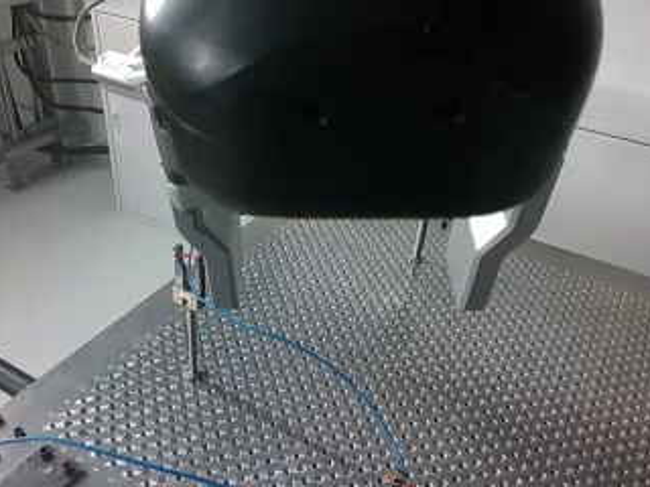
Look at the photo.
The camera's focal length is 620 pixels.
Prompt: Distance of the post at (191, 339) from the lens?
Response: 640 millimeters

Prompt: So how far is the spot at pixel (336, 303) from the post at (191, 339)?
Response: 222 millimeters

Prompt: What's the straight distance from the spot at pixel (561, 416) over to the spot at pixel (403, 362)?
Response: 177 millimeters

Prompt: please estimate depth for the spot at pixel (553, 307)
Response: 837 millimeters

